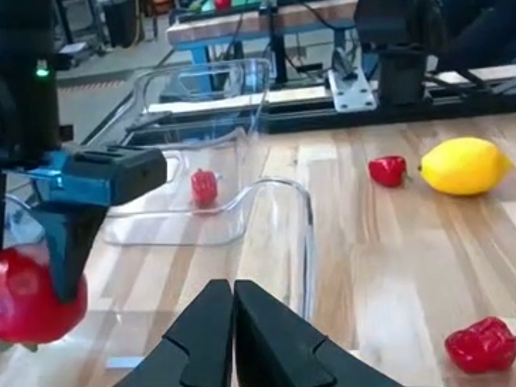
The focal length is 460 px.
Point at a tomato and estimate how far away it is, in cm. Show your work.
Position in the image: (24, 313)
Edge pixels: (32, 244), (32, 343)
Apparent size = 343 − 244 = 99 px
Physical size ≈ 6.2 cm
Depth = focal length × physical size ÷ apparent size = 460 × 6.2 ÷ 99 = 28.8 cm
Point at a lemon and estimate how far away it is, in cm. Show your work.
Position in the image: (465, 165)
Edge pixels: (465, 138), (465, 194)
Apparent size = 194 − 138 = 56 px
Physical size ≈ 5.0 cm
Depth = focal length × physical size ÷ apparent size = 460 × 5.0 ÷ 56 = 41.1 cm
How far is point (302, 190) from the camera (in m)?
0.469
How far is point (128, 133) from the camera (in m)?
0.659
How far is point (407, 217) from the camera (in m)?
0.405
